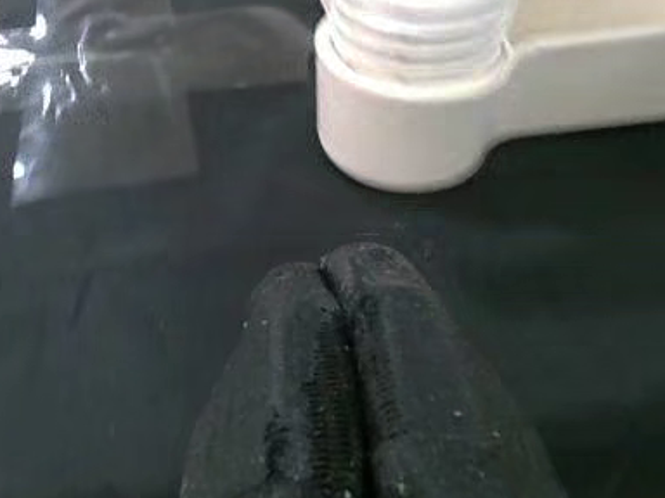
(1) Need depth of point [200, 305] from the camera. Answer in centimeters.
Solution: I'd say 18.1 centimeters.
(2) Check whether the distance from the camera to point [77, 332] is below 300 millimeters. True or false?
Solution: true
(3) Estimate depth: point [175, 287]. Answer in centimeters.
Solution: Roughly 18.4 centimeters.
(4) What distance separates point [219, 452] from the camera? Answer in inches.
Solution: Somewhere near 2.6 inches.
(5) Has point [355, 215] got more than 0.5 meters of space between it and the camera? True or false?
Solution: false
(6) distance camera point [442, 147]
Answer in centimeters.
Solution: Roughly 19.7 centimeters from the viewpoint.
